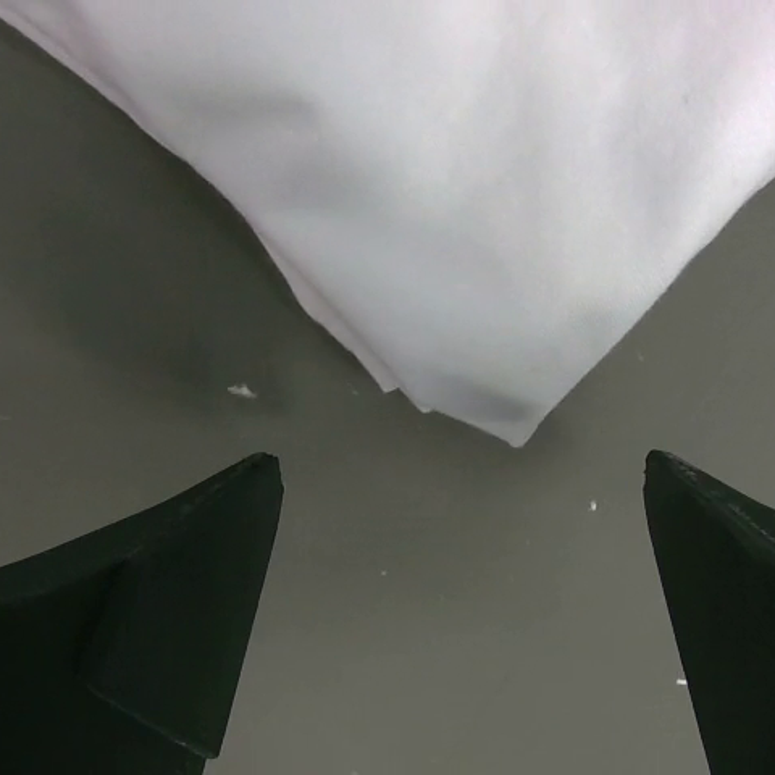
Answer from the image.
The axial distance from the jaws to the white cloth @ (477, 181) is 4.1 cm.
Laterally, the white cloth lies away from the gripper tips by 0.3 cm right.
